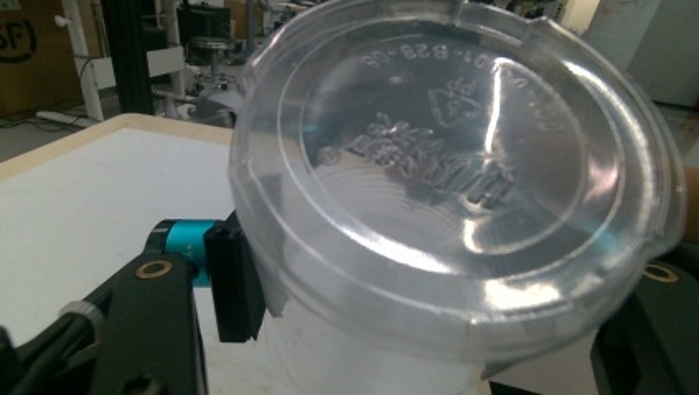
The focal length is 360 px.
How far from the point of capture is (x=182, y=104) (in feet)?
7.508

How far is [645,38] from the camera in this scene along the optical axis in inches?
143.28

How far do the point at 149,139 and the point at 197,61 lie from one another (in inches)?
109.23

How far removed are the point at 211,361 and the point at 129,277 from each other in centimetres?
21.1

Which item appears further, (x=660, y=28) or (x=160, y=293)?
(x=660, y=28)

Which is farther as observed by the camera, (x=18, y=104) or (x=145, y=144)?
(x=18, y=104)

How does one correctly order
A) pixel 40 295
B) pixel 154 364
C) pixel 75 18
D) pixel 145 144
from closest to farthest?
pixel 154 364 → pixel 40 295 → pixel 145 144 → pixel 75 18

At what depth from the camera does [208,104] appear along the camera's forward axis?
1.980m

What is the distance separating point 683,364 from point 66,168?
1.835ft

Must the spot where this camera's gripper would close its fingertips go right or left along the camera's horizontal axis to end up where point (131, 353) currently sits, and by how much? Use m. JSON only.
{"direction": "left", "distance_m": 0.043}

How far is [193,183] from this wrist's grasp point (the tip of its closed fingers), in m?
0.398

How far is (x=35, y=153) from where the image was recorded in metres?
0.488

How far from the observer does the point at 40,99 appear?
2001 millimetres

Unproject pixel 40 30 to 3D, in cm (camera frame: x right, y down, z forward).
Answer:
(-166.2, -90.0, 191.2)

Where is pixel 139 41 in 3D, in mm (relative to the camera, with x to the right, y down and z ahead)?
(-701, -519, 1182)

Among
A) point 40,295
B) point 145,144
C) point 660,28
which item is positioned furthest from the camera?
point 660,28

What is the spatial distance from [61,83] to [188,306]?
269.6 centimetres

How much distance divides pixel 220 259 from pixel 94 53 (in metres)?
2.343

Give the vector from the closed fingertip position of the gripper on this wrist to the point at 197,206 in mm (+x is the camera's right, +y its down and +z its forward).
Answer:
(-184, 3, 295)

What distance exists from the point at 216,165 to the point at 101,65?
6.021 feet

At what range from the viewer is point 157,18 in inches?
108.21

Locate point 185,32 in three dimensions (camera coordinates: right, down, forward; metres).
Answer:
(-1.352, -1.365, 2.926)

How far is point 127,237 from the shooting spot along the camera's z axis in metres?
0.345

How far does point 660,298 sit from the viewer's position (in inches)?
2.47

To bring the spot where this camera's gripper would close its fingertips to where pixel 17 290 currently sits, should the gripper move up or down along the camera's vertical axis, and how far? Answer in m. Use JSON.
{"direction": "down", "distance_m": 0.065}

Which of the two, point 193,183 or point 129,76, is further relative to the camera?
point 129,76

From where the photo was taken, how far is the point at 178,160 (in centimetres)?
49.9
